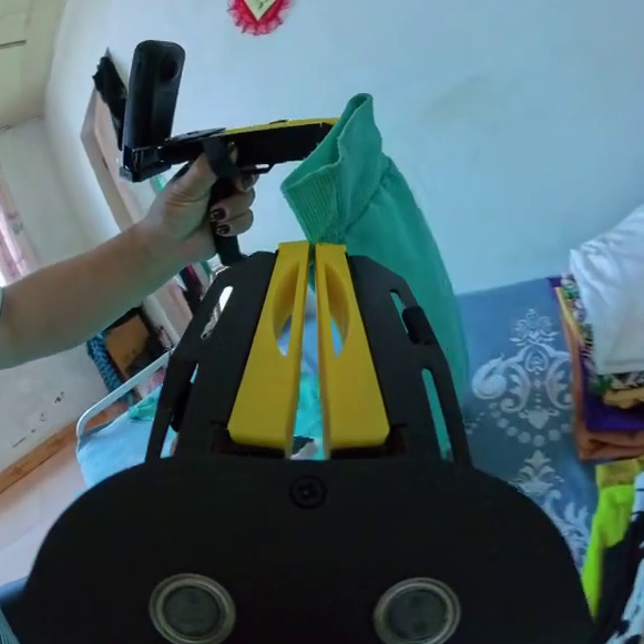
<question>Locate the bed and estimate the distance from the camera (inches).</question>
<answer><525, 378>, 28.4 inches</answer>
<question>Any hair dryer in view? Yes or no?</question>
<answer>no</answer>
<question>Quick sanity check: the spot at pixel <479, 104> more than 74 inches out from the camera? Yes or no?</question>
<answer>no</answer>
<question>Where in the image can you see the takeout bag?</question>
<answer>I'd need a view that shows the takeout bag, and this one doesn't.</answer>
